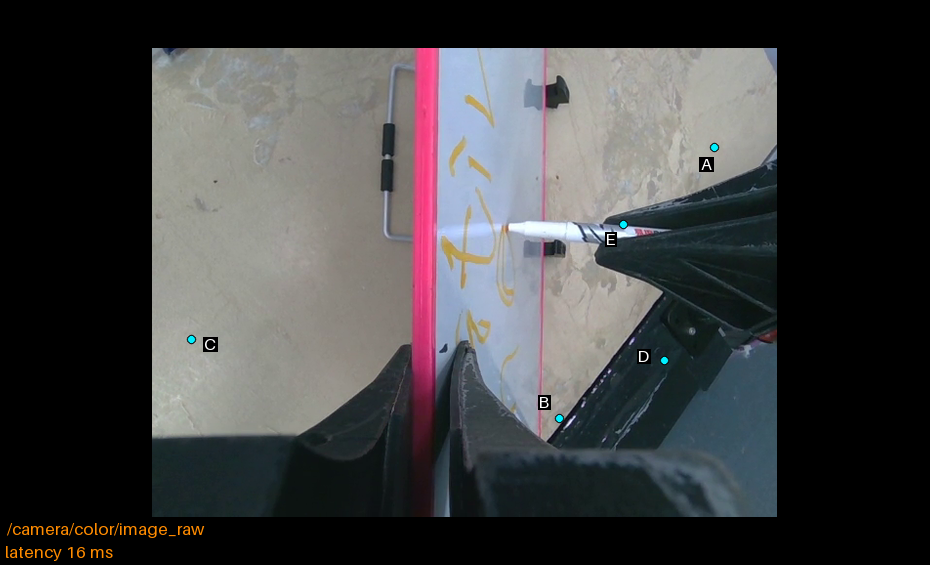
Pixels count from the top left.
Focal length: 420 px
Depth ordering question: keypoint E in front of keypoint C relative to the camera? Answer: Yes.
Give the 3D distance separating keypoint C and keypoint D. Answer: 0.464 m.
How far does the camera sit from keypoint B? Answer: 0.430 m.
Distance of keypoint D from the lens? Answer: 0.475 m.
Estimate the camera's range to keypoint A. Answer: 0.512 m.
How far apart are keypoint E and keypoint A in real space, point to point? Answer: 0.412 m.
